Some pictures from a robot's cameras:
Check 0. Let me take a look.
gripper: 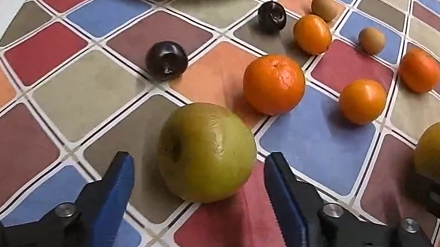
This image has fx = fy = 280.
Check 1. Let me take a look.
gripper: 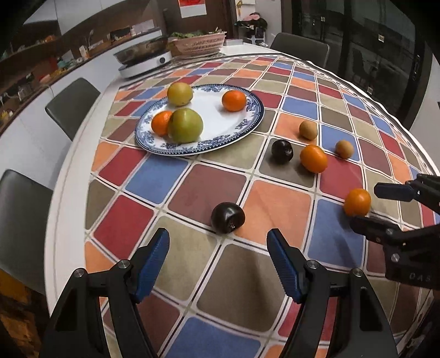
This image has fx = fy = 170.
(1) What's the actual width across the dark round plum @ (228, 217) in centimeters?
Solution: 2.9 cm
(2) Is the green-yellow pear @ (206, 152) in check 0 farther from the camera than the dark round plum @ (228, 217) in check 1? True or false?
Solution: false
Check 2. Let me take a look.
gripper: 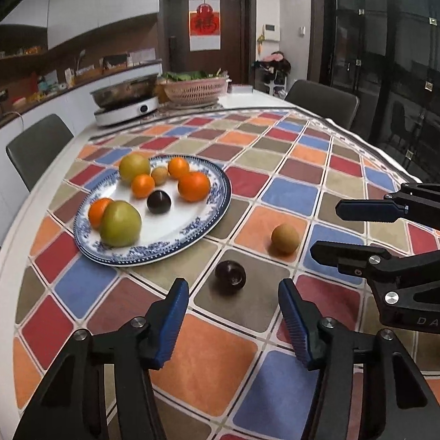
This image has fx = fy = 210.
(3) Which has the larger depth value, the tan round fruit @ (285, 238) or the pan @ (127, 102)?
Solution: the pan
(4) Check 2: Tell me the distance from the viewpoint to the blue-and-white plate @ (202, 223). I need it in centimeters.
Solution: 21.1 cm
